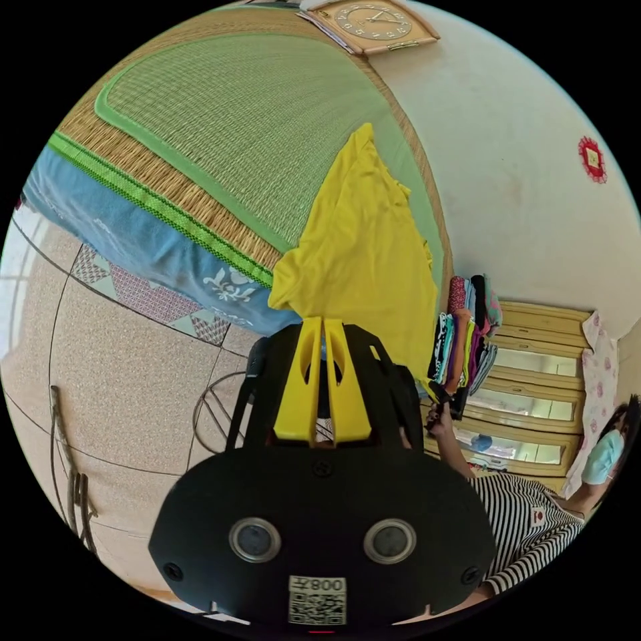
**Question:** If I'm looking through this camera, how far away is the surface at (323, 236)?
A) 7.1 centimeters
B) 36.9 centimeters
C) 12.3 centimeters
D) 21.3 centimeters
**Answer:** D) 21.3 centimeters

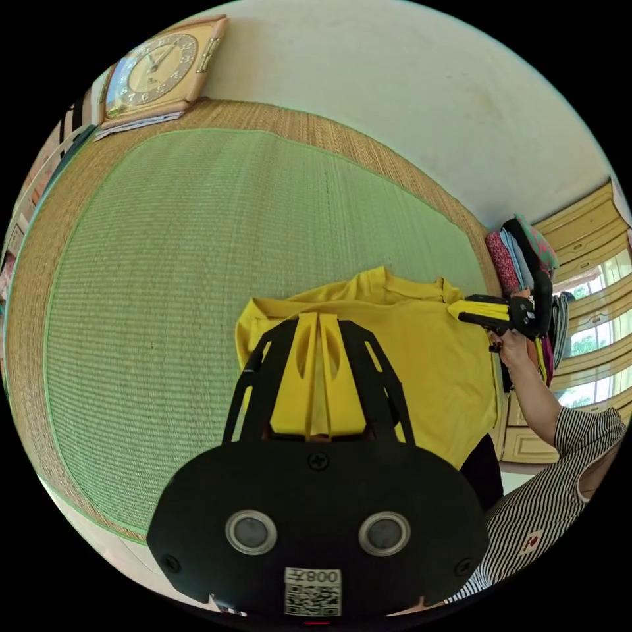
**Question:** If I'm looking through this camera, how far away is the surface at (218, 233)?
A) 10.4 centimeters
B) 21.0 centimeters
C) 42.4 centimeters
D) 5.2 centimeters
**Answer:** B) 21.0 centimeters

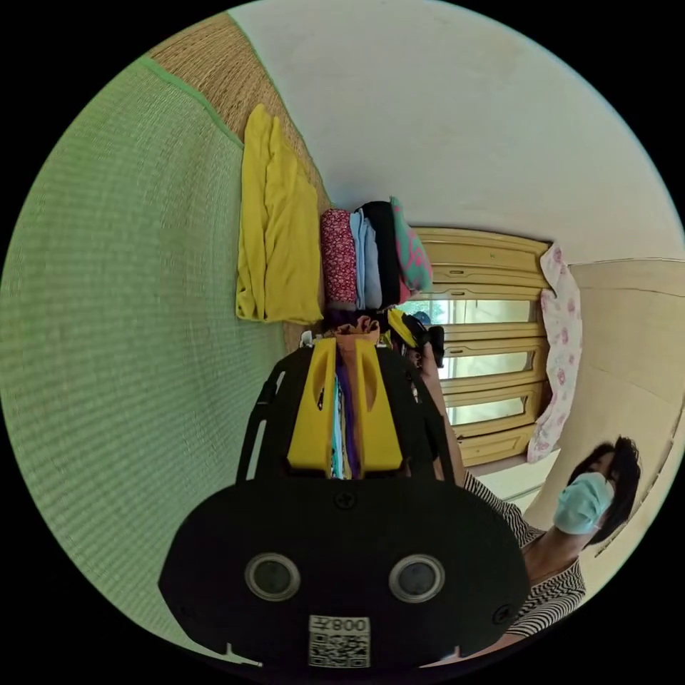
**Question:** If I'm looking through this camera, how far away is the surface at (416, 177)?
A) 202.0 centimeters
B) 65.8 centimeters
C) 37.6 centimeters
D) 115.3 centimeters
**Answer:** B) 65.8 centimeters

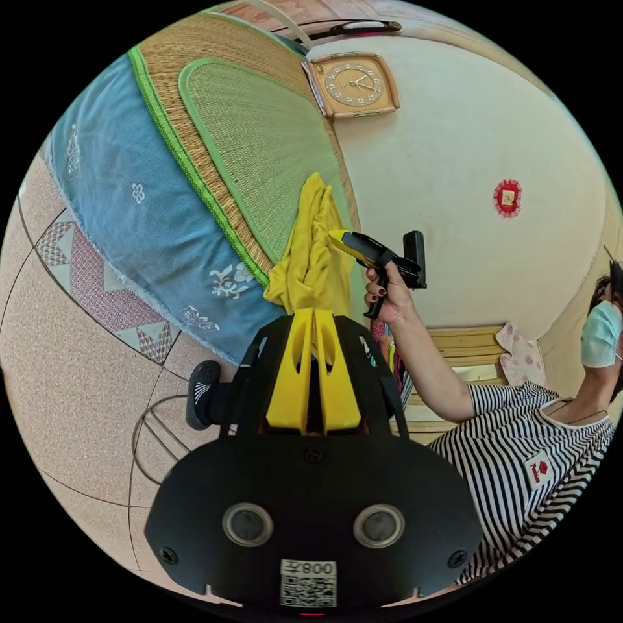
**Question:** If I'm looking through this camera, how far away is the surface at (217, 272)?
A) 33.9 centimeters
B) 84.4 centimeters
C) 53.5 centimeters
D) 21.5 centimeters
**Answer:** D) 21.5 centimeters

